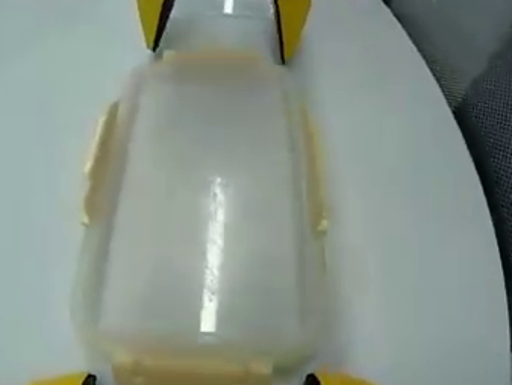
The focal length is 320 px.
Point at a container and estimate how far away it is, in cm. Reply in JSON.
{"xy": [199, 297], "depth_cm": 13.8}
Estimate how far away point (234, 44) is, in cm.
20.9
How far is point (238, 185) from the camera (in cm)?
15.9
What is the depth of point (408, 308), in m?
0.132
